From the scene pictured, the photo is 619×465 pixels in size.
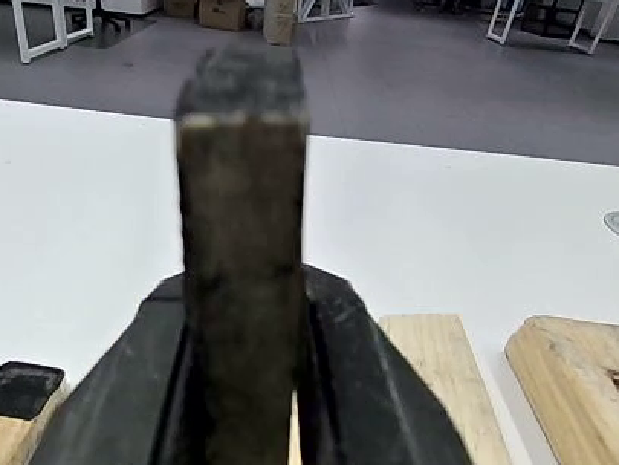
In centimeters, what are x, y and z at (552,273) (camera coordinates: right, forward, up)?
(14.9, 29.9, -2.6)

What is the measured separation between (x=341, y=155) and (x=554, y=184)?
18.5cm

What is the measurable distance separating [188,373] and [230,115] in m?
0.035

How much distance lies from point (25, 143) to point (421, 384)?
384mm

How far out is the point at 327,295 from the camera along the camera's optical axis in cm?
7.4

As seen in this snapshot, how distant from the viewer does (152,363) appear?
0.060 meters

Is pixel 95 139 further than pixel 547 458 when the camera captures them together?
Yes

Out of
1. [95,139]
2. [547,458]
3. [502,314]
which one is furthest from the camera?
[95,139]

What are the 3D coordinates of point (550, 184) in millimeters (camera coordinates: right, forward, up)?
(208, 425, 41)

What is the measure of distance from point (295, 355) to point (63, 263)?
216 millimetres

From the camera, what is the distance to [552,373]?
190 millimetres

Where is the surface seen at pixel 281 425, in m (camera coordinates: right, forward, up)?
(-0.004, 0.066, -0.028)

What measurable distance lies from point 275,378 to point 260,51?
0.044m

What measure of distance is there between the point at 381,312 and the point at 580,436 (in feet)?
0.318

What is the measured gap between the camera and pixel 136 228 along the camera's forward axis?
0.273m

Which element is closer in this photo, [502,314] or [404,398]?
[404,398]

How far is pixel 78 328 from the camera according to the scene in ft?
0.655

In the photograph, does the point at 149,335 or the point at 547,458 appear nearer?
the point at 149,335

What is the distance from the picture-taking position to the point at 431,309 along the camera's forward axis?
0.249m

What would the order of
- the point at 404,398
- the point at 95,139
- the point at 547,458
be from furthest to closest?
the point at 95,139 > the point at 547,458 > the point at 404,398

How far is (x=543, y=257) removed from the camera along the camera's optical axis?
1.031 ft

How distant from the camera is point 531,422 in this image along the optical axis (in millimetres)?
194

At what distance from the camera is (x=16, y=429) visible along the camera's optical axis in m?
0.139
